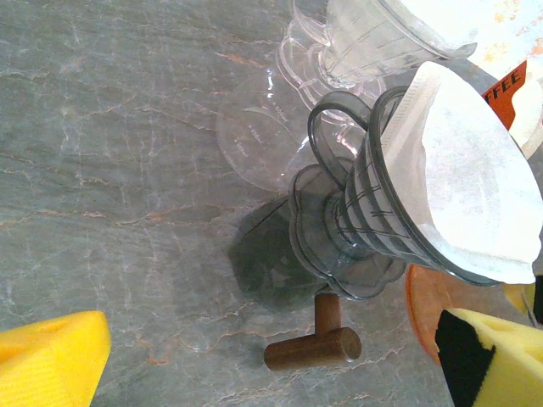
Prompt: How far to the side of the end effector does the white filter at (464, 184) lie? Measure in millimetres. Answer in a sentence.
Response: The TCP must translate sideways to align with the white filter at (464, 184), by 81 millimetres right.

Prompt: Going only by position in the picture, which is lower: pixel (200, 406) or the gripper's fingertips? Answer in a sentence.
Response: Pixel (200, 406) is lower in the picture.

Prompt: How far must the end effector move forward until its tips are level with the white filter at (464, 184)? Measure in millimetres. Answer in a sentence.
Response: In the pointing direction, the distance still to close between the jaws and the white filter at (464, 184) is 61 millimetres.

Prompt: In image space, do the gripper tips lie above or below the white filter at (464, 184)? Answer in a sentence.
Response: In the photo, the gripper tips are below the white filter at (464, 184).

